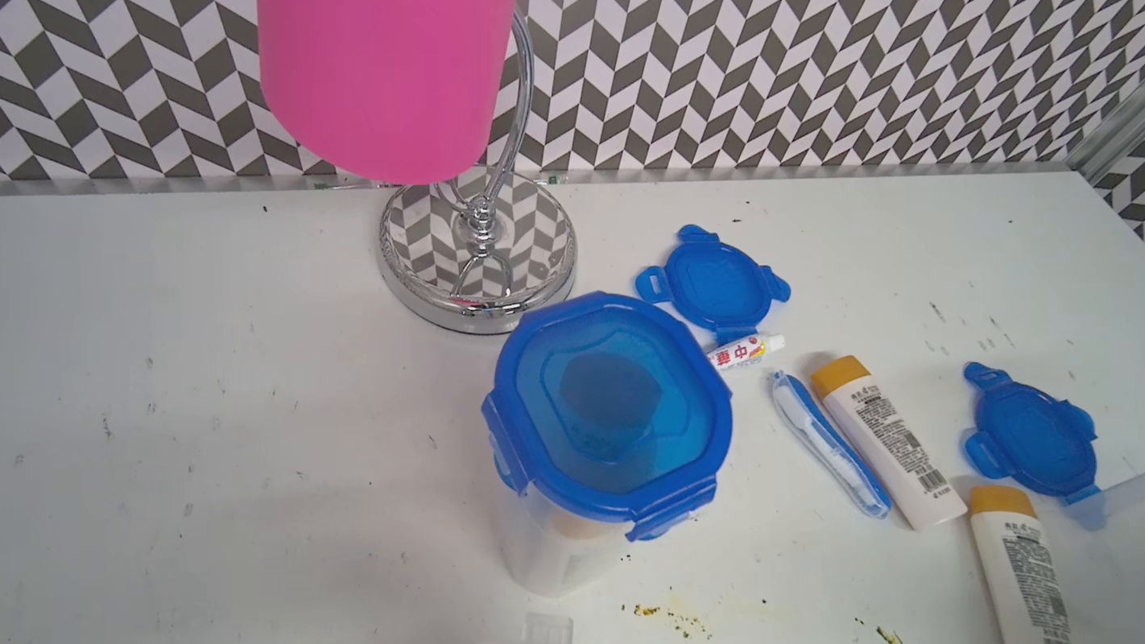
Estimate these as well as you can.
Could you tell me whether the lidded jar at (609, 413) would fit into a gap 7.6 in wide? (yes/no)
yes
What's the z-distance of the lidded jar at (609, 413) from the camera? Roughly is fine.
Somewhere near 19 cm.
